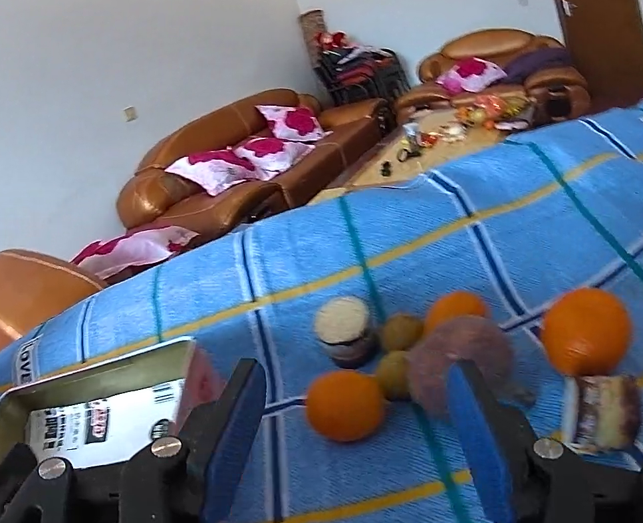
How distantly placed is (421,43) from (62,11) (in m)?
3.244

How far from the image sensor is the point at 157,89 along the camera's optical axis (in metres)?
2.543

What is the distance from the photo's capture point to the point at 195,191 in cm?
223.3

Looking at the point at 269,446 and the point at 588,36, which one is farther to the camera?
the point at 588,36

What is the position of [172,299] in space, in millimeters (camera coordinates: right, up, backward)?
(-112, -28, -293)

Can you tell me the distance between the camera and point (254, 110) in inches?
116.88

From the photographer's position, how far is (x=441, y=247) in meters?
0.259

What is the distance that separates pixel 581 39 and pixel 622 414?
4.225 meters

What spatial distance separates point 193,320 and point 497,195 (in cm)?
23.4

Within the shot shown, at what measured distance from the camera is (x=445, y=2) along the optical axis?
327.9 centimetres

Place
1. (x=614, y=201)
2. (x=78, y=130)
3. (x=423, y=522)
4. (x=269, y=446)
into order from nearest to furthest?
1. (x=423, y=522)
2. (x=269, y=446)
3. (x=614, y=201)
4. (x=78, y=130)

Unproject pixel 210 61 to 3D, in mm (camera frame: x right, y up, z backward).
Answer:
(-915, 1592, -2924)

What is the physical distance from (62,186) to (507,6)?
394.6cm

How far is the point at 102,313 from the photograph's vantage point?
304 millimetres

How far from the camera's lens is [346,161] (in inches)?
104.73

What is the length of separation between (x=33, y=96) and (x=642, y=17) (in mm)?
4907

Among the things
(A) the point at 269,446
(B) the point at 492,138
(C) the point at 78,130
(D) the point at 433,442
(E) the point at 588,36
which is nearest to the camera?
(D) the point at 433,442

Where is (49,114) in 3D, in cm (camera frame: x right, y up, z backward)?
(-161.1, 85.0, -189.7)

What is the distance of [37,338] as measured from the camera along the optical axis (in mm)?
310

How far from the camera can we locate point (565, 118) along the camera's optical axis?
248.6cm

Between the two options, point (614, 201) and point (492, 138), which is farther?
point (492, 138)

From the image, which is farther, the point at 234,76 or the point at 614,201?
the point at 234,76

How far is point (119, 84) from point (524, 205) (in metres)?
2.754
